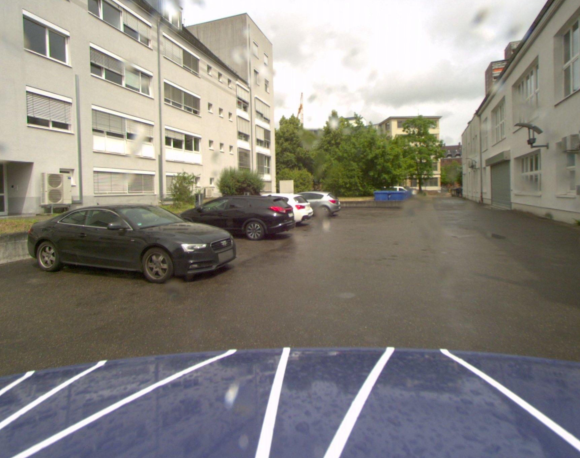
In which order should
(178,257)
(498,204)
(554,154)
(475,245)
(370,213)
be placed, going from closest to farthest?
(178,257), (475,245), (554,154), (370,213), (498,204)

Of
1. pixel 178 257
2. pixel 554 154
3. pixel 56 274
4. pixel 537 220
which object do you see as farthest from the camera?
pixel 537 220

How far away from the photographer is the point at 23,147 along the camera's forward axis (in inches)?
463

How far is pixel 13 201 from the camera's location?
1270 centimetres

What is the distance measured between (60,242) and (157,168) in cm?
1395

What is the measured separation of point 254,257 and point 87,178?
37.0 ft

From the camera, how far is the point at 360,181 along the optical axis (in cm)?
3045

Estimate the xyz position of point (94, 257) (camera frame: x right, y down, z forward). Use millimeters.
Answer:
(-3630, 504, 5735)

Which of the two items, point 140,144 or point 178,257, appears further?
point 140,144

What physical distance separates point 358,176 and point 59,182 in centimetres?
2460

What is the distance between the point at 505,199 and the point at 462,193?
92.7ft

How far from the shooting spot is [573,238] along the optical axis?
8847 mm

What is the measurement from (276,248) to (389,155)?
24.6 m

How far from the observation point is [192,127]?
21885 mm

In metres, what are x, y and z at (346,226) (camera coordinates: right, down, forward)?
(2.47, -0.16, 13.70)

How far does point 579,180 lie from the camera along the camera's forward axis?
10.4m

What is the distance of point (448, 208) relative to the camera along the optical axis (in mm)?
23597

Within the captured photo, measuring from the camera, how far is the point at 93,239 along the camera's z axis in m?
5.66

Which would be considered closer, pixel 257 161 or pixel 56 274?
pixel 56 274

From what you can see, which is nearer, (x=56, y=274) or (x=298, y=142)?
(x=56, y=274)

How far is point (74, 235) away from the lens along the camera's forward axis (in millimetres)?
6043

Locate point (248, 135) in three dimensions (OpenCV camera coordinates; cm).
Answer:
(-438, -980, 3110)

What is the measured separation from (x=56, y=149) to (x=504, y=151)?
25.8m
